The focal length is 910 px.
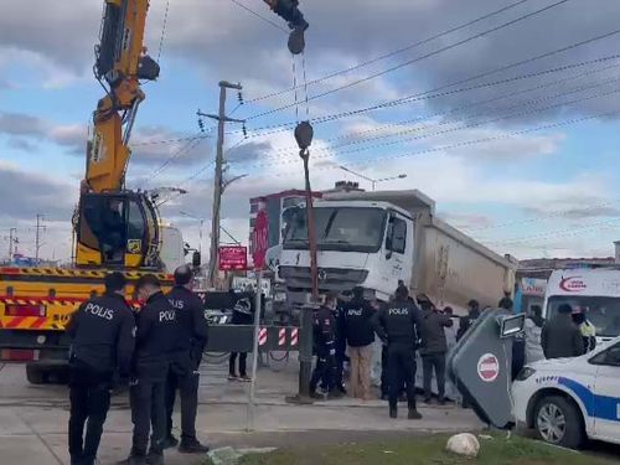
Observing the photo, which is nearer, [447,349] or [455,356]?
[455,356]

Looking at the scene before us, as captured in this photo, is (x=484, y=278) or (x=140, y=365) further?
(x=484, y=278)

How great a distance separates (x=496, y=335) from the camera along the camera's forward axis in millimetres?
11467

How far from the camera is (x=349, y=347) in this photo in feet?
47.8

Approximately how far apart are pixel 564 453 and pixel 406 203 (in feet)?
38.3

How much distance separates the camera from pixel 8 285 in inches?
480

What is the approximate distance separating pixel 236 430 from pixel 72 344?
343 centimetres

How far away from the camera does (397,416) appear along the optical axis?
13.0m

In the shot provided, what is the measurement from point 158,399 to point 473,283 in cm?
1546

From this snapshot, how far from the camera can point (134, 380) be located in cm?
873

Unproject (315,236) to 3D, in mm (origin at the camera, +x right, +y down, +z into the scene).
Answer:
(116, 78, 18893)

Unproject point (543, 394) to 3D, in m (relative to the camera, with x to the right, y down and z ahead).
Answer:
(2.79, 1.94, 10.88)

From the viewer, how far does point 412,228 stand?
19951mm

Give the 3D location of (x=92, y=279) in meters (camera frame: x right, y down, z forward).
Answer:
(-2.98, 0.65, 12.38)

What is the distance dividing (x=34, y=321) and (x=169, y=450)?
11.5 ft

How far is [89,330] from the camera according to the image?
26.7 feet

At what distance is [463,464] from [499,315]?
357 centimetres

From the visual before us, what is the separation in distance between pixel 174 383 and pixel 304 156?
32.8ft

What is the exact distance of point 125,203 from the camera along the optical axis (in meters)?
15.4

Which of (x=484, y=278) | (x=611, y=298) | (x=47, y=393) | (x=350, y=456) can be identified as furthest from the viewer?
(x=484, y=278)

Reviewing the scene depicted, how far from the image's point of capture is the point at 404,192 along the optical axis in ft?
65.8

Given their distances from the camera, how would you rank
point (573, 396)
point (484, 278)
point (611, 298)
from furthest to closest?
point (484, 278) → point (611, 298) → point (573, 396)

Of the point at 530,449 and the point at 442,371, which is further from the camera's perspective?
the point at 442,371
